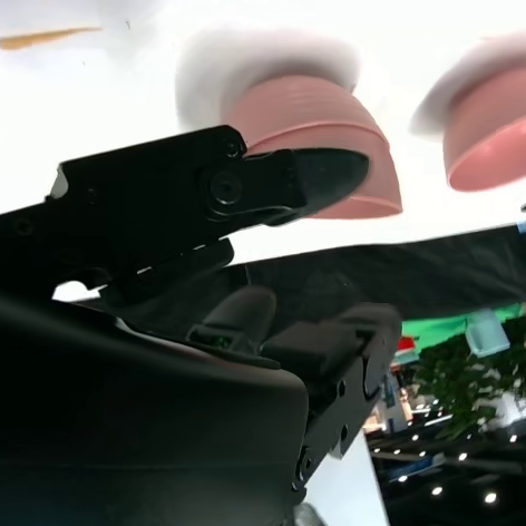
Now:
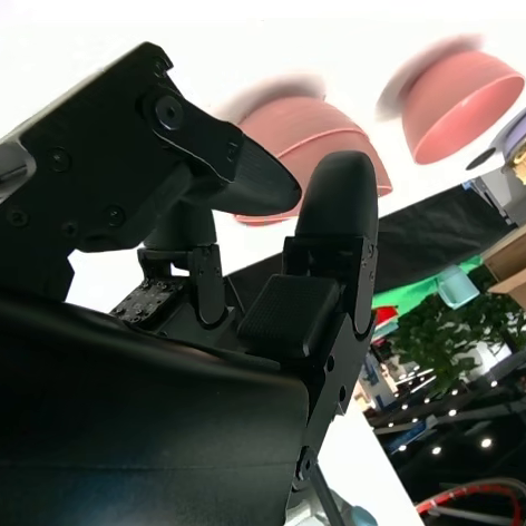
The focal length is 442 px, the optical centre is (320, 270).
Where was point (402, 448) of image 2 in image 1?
[403, 479]
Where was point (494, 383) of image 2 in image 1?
[513, 439]
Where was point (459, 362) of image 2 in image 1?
[479, 409]
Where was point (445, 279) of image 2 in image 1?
[475, 322]
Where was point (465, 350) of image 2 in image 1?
[489, 397]
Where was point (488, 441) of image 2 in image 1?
[493, 497]
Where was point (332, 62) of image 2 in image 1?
[366, 46]
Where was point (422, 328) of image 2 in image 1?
[449, 363]
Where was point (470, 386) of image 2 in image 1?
[488, 434]
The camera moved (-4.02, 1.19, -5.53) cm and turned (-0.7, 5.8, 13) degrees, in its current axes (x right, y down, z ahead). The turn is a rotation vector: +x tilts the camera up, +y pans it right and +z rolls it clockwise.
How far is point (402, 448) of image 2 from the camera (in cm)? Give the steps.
Match in image 1: (403, 479)
Lens distortion: small
With the camera's turn undone = (403, 479) rotated by (0.7, -5.8, -13) degrees = (400, 450)
Disparity in x = 400 − 402 = -2 px, too small to triangulate
Depth by eye ≈ 543.2 cm
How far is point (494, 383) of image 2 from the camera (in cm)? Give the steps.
Match in image 1: (513, 439)
Lens distortion: small
With the camera's turn undone = (513, 439) rotated by (0.7, -5.8, -13) degrees = (492, 385)
Disparity in x = 492 − 494 = -2 px, too small to triangulate
Depth by eye ≈ 510.1 cm
